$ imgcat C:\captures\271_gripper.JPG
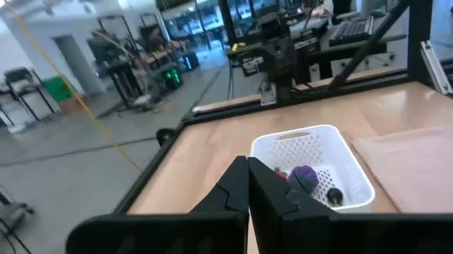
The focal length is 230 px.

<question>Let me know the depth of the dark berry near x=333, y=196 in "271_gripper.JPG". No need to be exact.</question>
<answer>The estimated depth of the dark berry near x=333, y=196 in "271_gripper.JPG" from the camera is 0.3 m.</answer>
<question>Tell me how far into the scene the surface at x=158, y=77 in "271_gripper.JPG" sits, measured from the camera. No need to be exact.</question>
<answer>The estimated depth of the surface at x=158, y=77 in "271_gripper.JPG" from the camera is 4.1 m.</answer>
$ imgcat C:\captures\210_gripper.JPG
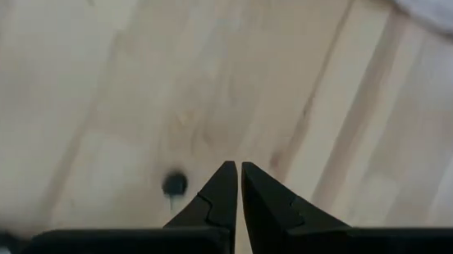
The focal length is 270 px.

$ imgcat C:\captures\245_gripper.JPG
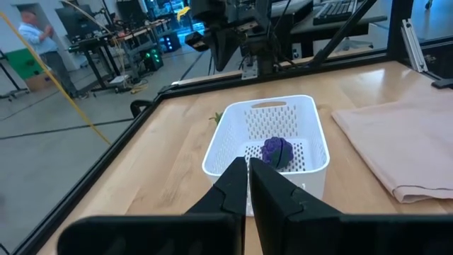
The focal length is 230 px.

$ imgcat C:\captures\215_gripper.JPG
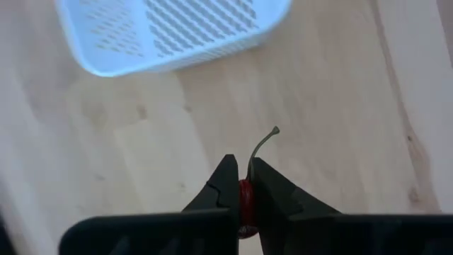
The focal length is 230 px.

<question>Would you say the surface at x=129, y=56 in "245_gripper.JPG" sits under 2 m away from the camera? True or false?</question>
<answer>false</answer>
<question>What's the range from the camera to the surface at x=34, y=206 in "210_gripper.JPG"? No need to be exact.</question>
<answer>By my estimate, the surface at x=34, y=206 in "210_gripper.JPG" is 0.2 m from the camera.</answer>
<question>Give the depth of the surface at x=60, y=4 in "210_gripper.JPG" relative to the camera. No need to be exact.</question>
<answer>The image puts the surface at x=60, y=4 in "210_gripper.JPG" at a depth of 0.2 m.</answer>
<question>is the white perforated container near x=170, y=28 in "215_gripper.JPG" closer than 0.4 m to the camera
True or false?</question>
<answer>true</answer>
